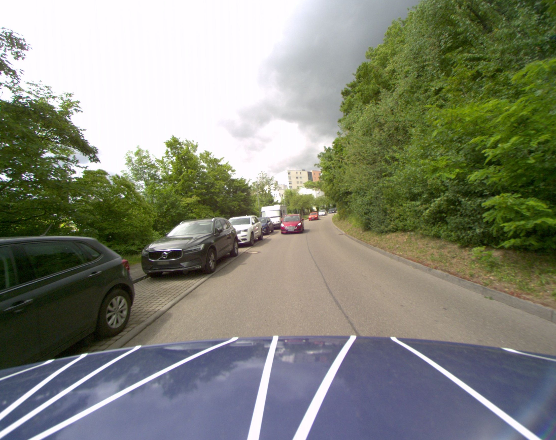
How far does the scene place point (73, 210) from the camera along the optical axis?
8.71 metres

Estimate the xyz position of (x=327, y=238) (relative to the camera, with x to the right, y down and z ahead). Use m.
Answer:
(3.21, 1.22, 15.07)

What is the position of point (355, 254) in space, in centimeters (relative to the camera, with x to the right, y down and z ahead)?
(312, 138, 925)

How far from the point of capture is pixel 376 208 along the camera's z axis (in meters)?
11.1

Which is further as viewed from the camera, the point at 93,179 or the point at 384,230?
the point at 93,179

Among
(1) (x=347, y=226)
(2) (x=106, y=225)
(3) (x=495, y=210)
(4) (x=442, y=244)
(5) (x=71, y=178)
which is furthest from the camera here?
(1) (x=347, y=226)

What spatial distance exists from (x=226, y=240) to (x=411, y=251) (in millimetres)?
6189

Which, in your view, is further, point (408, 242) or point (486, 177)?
point (408, 242)

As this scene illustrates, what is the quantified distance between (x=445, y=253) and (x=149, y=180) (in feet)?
58.6

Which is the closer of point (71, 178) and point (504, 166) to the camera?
point (504, 166)

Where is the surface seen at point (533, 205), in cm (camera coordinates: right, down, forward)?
(445, -25, 404)

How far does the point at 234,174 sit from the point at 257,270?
65.7 ft

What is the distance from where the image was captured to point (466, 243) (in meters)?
5.53

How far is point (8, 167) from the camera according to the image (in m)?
5.37

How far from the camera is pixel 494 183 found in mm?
4165

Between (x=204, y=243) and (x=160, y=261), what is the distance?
1.24 metres

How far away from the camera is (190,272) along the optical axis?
19.3 feet

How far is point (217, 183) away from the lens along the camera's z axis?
897 inches

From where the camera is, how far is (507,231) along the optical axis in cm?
432

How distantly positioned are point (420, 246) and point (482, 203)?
2524 millimetres

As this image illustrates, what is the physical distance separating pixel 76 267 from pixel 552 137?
6624 mm

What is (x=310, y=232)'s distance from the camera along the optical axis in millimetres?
19922

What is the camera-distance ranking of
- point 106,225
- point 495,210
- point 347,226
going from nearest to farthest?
point 495,210 → point 106,225 → point 347,226
